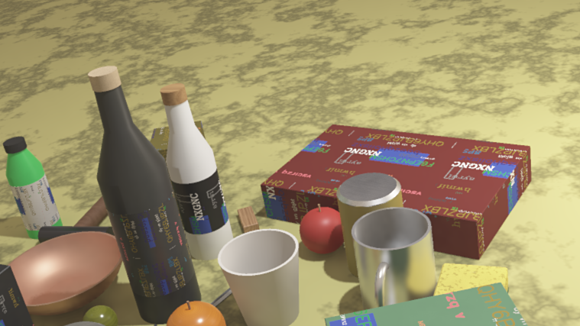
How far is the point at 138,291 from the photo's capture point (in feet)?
2.853

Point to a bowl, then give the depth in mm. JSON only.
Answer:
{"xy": [66, 272], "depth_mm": 1010}

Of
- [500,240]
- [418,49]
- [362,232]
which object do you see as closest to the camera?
[362,232]

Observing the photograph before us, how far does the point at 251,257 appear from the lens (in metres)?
0.870

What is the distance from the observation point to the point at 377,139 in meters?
1.100

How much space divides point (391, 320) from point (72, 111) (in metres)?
1.097

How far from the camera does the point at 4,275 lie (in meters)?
0.726

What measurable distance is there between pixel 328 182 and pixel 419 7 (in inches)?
38.29

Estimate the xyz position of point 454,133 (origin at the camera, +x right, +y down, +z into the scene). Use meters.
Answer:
(0.262, -0.047, 1.198)

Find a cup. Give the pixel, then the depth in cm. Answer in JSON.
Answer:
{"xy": [266, 290], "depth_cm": 80.0}

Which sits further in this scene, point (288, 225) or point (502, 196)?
point (288, 225)

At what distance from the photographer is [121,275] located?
990 millimetres

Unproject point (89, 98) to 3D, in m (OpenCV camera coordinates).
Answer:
(-0.438, -0.142, 1.649)

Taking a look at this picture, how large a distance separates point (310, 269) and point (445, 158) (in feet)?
0.795

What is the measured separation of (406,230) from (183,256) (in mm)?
255

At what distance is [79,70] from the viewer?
1.846 m

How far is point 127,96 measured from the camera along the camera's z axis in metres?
1.616

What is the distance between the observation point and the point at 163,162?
82.9 centimetres

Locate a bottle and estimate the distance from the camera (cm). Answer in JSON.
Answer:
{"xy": [194, 179], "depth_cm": 93.6}

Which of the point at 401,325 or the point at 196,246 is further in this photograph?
the point at 196,246
